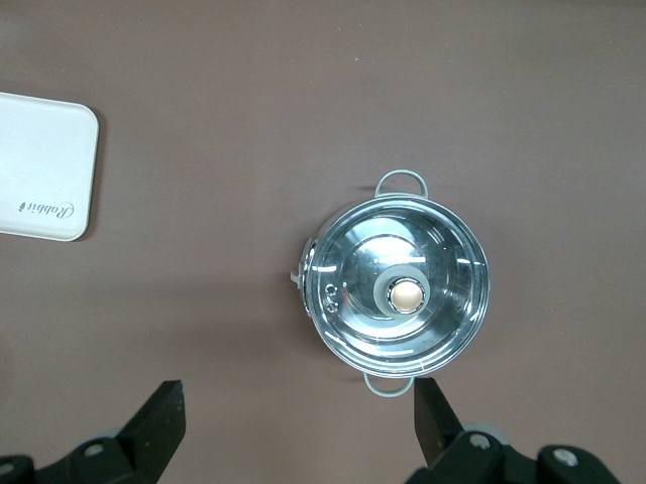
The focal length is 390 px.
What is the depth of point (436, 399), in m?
0.128
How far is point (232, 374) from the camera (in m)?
0.647
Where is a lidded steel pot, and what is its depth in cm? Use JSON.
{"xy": [397, 294], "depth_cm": 46.5}
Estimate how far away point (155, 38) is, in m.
0.615
